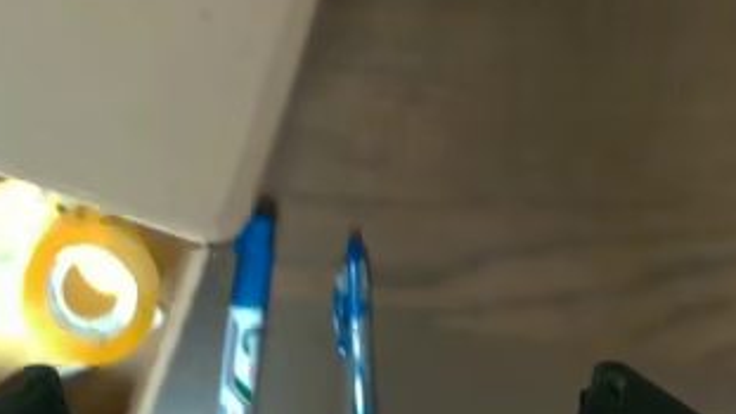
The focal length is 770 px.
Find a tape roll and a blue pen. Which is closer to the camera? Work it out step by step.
Tape roll: at (93, 270), depth ≈ 29.7 cm
Blue pen: at (351, 301), depth ≈ 34.2 cm
Comparison: 29.7 < 34.2
Answer: tape roll
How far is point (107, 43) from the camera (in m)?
0.248
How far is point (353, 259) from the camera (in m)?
0.344
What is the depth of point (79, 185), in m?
0.236
